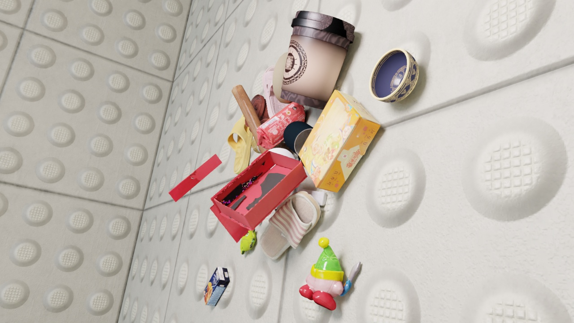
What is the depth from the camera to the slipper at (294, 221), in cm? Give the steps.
Edges: (313, 197), (264, 253)
Physical size parallel to the image plane ≈ 19.4 cm
Size in the image = √((313 − 264)² + (253 − 197)²) = 74 px
Focal length ≈ 410 px
Depth = focal length × physical size ÷ size in the image = 410 × 19.4 ÷ 74 = 107.5 cm
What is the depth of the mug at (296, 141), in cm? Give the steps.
Edges: (305, 122), (290, 150)
Physical size parallel to the image plane ≈ 9.0 cm
Size in the image = √((305 − 290)² + (150 − 122)²) = 32 px
Depth = focal length × physical size ÷ size in the image = 410 × 9.0 ÷ 32 = 115.3 cm
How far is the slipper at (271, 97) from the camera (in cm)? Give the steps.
Edges: (265, 70), (279, 111)
Physical size parallel to the image plane ≈ 13.9 cm
Size in the image = √((279 − 265)² + (111 − 70)²) = 43 px
Depth = focal length × physical size ÷ size in the image = 410 × 13.9 ÷ 43 = 132.5 cm
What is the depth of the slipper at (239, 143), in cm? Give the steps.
Edges: (243, 116), (236, 174)
Physical size parallel to the image plane ≈ 21.9 cm
Size in the image = √((243 − 236)² + (174 − 116)²) = 58 px
Depth = focal length × physical size ÷ size in the image = 410 × 21.9 ÷ 58 = 154.8 cm
